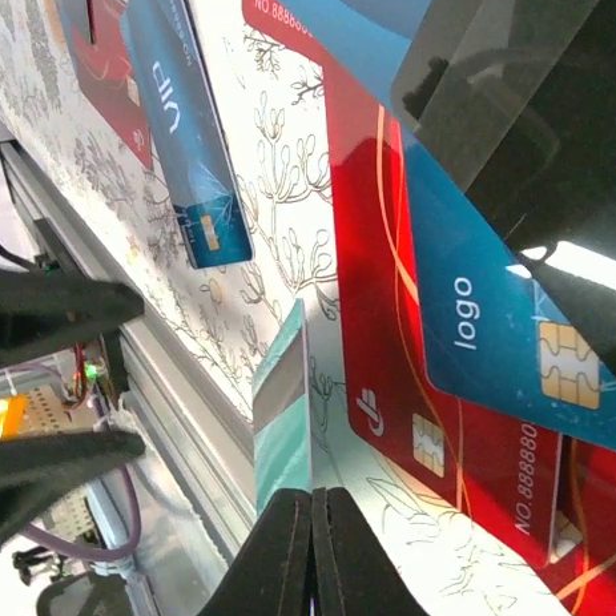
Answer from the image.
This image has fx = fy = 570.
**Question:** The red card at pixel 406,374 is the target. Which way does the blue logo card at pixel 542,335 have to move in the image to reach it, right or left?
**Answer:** left

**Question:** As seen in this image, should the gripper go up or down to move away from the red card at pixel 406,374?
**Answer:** down

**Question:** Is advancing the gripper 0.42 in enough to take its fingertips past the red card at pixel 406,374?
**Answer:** Nope.

